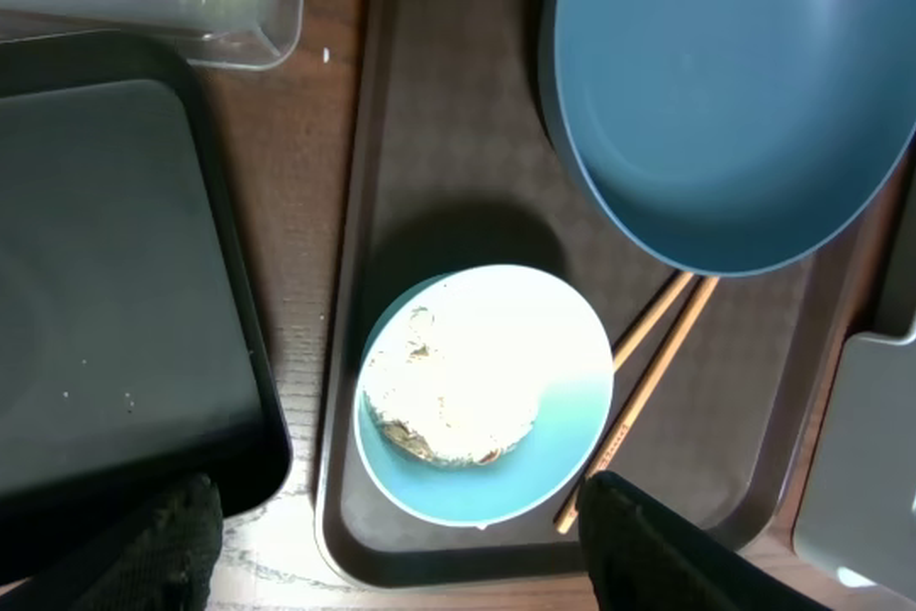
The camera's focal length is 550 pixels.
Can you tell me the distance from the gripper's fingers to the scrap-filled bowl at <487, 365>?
18.1cm.
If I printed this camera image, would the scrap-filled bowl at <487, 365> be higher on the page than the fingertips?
Yes.
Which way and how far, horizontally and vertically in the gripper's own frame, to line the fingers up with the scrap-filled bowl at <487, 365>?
4.5cm right; 7.3cm down.
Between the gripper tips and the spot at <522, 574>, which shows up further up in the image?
The gripper tips.
